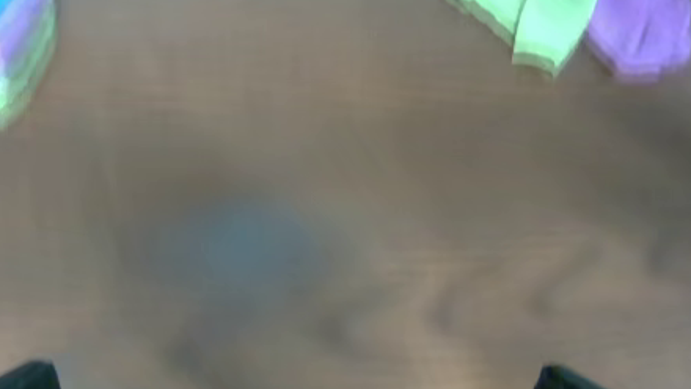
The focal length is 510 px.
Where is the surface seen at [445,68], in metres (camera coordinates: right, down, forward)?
(0.108, -0.140, 0.585)

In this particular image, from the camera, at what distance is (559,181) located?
539 mm

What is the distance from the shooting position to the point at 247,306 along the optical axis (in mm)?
387

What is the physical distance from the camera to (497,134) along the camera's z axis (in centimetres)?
55.2

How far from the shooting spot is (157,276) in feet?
1.25

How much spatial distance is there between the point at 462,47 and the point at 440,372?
378 mm

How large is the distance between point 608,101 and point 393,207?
325mm

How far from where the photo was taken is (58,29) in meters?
0.48

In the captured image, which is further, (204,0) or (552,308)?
(204,0)

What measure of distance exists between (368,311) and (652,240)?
307 millimetres

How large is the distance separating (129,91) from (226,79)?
0.309ft

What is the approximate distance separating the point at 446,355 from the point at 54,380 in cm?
36.1

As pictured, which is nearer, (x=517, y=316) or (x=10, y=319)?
(x=10, y=319)

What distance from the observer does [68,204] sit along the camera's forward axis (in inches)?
15.35

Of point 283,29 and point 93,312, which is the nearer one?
point 93,312

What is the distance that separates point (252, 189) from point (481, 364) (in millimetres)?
237

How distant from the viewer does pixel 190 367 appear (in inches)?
13.87

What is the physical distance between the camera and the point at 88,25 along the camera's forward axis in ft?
1.61

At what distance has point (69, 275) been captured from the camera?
0.36m

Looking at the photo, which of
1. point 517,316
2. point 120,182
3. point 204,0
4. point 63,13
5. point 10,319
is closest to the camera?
point 10,319

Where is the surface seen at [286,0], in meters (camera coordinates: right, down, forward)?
(-0.068, -0.220, 0.582)

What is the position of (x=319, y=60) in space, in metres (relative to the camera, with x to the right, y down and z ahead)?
(-0.029, -0.142, 0.545)

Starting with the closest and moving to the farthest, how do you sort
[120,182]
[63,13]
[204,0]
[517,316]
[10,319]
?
1. [10,319]
2. [120,182]
3. [517,316]
4. [63,13]
5. [204,0]
